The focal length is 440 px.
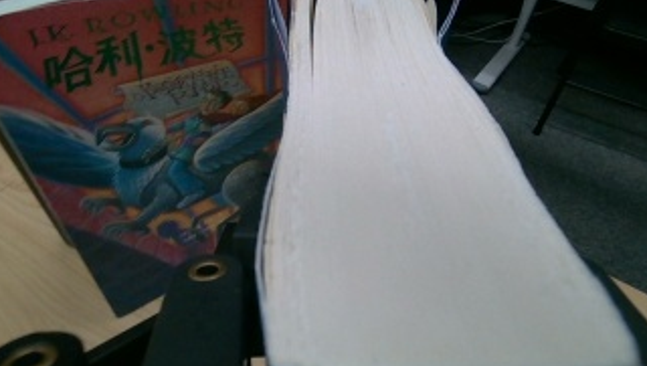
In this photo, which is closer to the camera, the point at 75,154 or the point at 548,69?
the point at 75,154

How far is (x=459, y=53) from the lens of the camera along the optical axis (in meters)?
1.833

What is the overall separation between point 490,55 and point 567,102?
0.368 meters

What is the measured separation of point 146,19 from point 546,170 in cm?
143.2

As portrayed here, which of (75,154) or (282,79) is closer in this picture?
(75,154)

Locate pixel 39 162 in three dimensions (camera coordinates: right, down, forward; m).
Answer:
(-0.161, -0.012, 0.247)

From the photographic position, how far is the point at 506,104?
5.323 feet

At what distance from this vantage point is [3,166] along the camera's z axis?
17.67 inches

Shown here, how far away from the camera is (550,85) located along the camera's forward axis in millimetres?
1709

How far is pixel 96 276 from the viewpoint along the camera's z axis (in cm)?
31.6

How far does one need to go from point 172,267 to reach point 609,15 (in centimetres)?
141.5

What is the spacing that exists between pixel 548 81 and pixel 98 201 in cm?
182.9

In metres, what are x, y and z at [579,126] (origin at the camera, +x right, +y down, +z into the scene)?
(0.917, -0.203, 1.561)

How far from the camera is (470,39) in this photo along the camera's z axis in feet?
6.274

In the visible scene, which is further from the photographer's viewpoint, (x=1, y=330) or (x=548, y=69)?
(x=548, y=69)

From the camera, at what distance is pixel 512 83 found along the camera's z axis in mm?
1711

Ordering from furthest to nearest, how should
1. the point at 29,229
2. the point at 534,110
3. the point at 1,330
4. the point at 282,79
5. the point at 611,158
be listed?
the point at 534,110
the point at 611,158
the point at 29,229
the point at 1,330
the point at 282,79

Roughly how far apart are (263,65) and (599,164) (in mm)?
1489

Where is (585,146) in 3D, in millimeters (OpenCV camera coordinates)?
(897, -125, 1495)

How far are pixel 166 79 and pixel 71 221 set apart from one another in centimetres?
11.0

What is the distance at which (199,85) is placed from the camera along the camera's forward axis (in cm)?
28.1

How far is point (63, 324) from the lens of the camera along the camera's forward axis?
349 millimetres

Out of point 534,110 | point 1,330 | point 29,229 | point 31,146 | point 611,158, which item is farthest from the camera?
point 534,110
